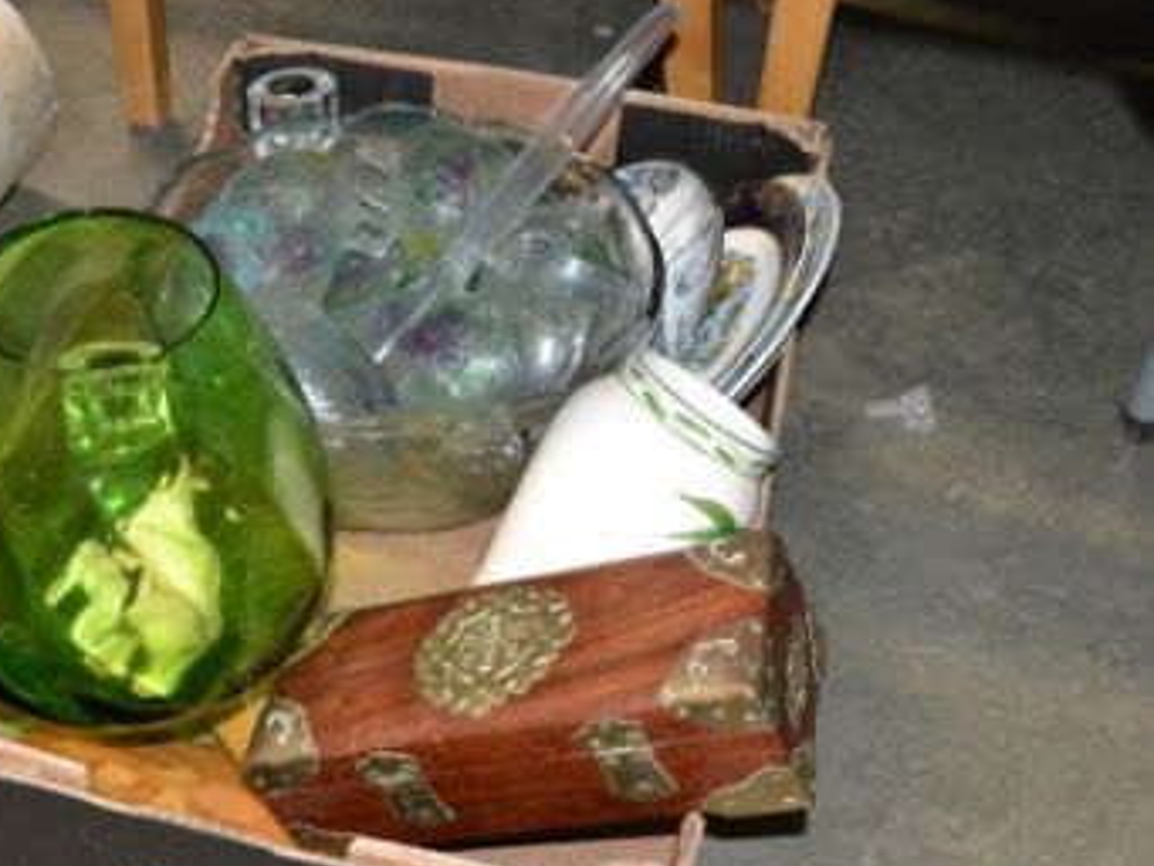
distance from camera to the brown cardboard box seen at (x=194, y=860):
1.44 metres
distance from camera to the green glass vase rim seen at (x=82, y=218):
1.49 metres
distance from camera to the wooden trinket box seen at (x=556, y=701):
1.40 metres
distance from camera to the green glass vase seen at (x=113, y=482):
1.48 metres
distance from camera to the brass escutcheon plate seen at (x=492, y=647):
1.44 metres
